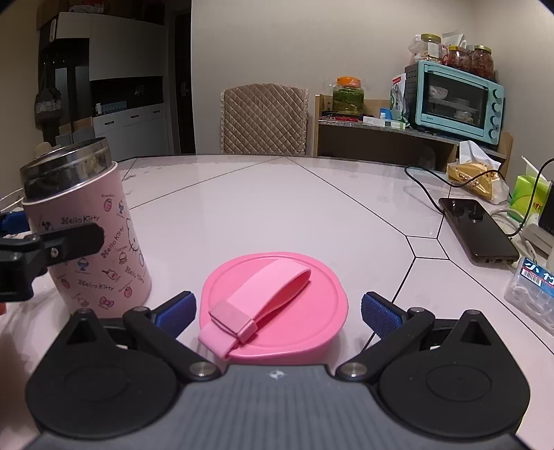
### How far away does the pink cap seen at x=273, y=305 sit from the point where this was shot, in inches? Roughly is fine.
5

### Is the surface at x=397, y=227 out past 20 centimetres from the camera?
yes

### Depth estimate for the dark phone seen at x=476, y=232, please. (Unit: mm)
248

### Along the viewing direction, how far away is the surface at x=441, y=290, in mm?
191

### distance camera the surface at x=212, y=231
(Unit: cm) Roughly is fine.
28

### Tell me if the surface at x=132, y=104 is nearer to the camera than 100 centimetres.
no

